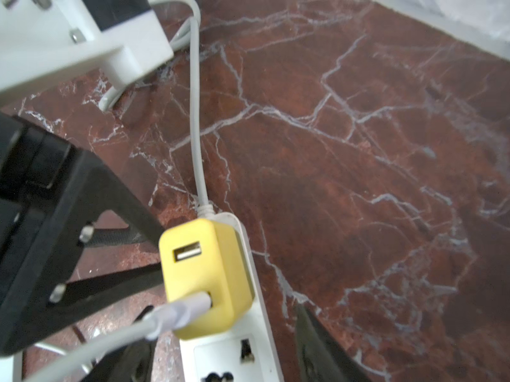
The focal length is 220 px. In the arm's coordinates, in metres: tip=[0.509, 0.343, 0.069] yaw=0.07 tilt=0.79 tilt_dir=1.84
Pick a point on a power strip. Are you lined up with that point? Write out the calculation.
Power strip: at (236, 354)
Going straight down, the gripper lands at: (225, 314)
Error right in the image ≈ 0.000 m
Error up in the image ≈ -0.022 m
Image right, in the arm's axes = (cos(yaw), sin(yaw)) = (cos(0.07), sin(0.07)) = (0.998, 0.070)
Image up, in the arm's axes = (-sin(yaw), cos(yaw)) = (-0.070, 0.998)
Move = error right × image right + error up × image up = 0.000 × (0.998, 0.070) + (-0.022) × (-0.070, 0.998) = (0.002, -0.022) m
New position = tip + move = (0.509, 0.343) + (0.002, -0.022) = (0.511, 0.321) m
Length of the move = √(0.002² + (-0.022)²) = 0.022 m
Lined up (within 0.02 m)? 0.022 ≥ 0.02, so no
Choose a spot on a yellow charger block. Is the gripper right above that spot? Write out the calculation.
Yellow charger block: at (200, 247)
Going straight down, the gripper lands at: (225, 314)
Error right in the image ≈ -0.006 m
Error up in the image ≈ 0.025 m
Image right, in the arm's axes = (cos(yaw), sin(yaw)) = (cos(0.07), sin(0.07)) = (0.998, 0.070)
Image up, in the arm's axes = (-sin(yaw), cos(yaw)) = (-0.070, 0.998)
Move = error right × image right + error up × image up = -0.006 × (0.998, 0.070) + 0.025 × (-0.070, 0.998) = (-0.008, 0.025) m
New position = tip + move = (0.509, 0.343) + (-0.008, 0.025) = (0.501, 0.368) m
Length of the move = √((-0.008)² + 0.025²) = 0.026 m
Lined up (within 0.02 m)? 0.026 ≥ 0.02, so no
